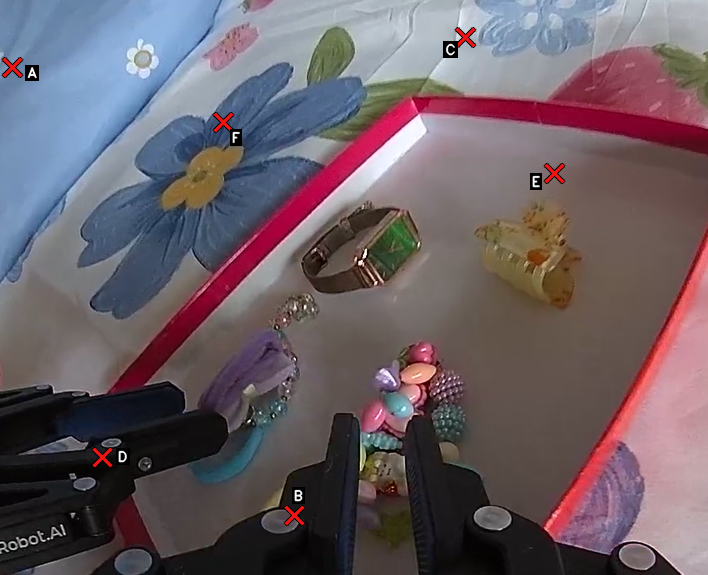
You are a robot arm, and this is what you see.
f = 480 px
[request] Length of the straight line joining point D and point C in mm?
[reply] 369 millimetres
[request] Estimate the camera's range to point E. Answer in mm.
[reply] 222 millimetres
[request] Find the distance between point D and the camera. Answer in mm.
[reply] 126 millimetres
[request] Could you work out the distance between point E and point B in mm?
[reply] 207 millimetres
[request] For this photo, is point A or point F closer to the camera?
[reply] point F
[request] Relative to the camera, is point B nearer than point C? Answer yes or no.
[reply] yes
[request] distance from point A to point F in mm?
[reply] 433 millimetres
